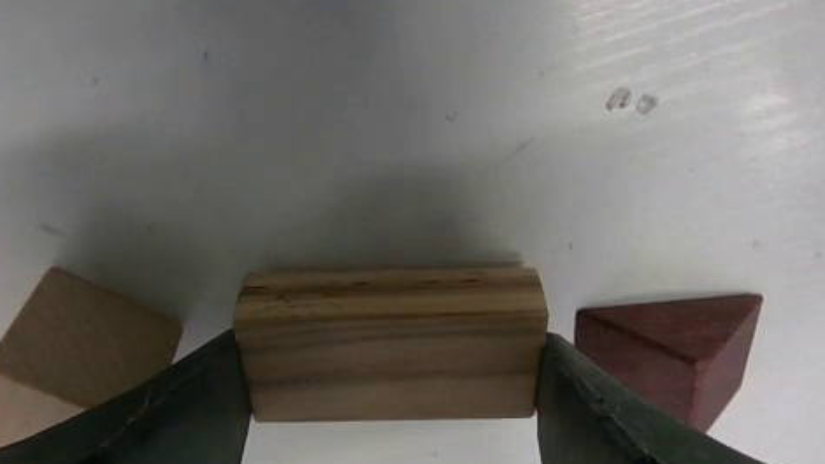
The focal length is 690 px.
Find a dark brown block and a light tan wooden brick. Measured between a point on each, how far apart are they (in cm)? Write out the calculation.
Dark brown block: at (676, 348), depth ≈ 14.1 cm
Light tan wooden brick: at (390, 343), depth ≈ 13.3 cm
Offset in the image plane ≈ 5.8 cm
Depth offset = 14.1 - 13.3 = 0.8 cm
Total distance = √(offset in the image plane² + depth offset²) = √(5.8² + 0.8²) = 5.9 cm
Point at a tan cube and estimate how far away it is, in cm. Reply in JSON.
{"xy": [62, 359], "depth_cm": 12.7}
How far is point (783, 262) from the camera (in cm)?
14.7
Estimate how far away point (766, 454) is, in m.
0.18
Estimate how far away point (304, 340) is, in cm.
13.2
